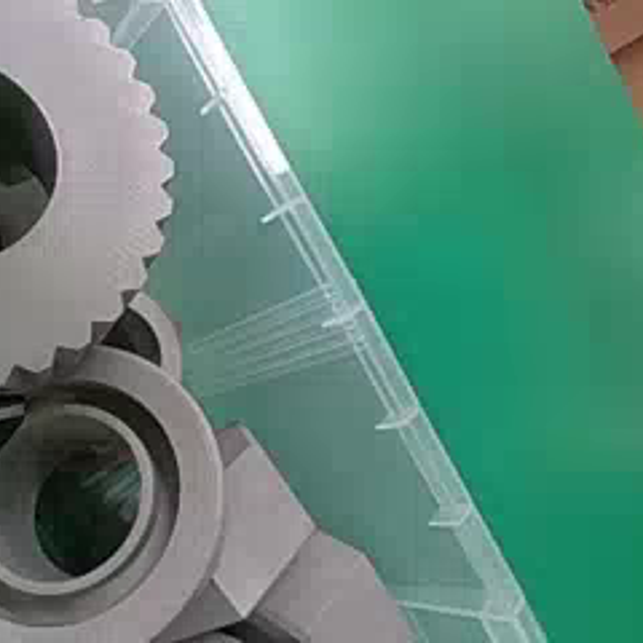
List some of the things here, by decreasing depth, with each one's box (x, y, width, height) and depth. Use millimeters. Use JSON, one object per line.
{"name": "clear plastic bin", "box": [80, 0, 467, 643], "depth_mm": 255}
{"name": "gray plastic block", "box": [249, 530, 164, 113], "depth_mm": 242}
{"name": "gray plastic block", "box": [158, 426, 158, 217], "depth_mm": 235}

